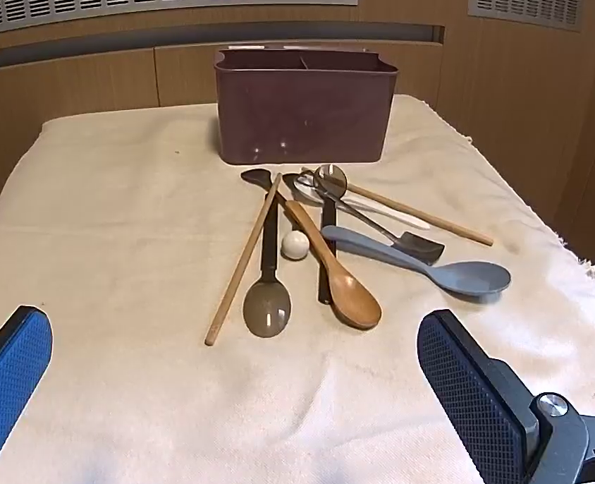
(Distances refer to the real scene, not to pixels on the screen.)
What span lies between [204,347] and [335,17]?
0.486 metres

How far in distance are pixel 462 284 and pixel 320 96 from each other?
0.225 meters

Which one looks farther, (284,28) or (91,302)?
(284,28)

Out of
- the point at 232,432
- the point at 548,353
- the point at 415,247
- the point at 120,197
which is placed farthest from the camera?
the point at 120,197

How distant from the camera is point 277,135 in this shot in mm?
431

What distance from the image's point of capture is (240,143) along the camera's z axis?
0.431 m

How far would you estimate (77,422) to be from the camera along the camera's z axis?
0.688ft

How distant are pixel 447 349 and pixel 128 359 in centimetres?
21.0

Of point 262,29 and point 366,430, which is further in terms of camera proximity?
point 262,29

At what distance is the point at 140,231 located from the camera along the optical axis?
351mm

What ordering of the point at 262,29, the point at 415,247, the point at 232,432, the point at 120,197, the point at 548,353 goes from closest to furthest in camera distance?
the point at 232,432 → the point at 548,353 → the point at 415,247 → the point at 120,197 → the point at 262,29

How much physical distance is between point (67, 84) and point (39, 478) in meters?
0.525

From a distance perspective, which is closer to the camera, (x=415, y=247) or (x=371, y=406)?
(x=371, y=406)

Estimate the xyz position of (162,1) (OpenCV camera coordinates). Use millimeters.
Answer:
(-170, -312, 481)

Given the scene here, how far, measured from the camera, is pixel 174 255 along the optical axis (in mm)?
330

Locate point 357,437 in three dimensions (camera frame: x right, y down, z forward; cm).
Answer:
(3.6, 10.8, 22.2)

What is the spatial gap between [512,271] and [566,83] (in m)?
0.613

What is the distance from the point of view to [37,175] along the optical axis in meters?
0.412

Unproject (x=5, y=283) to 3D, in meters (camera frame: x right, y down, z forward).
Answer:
(-0.225, 0.041, 0.284)

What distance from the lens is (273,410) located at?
234 millimetres

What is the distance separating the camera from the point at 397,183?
0.433 m

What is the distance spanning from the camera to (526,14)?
60.1 centimetres

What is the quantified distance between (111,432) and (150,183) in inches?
10.40
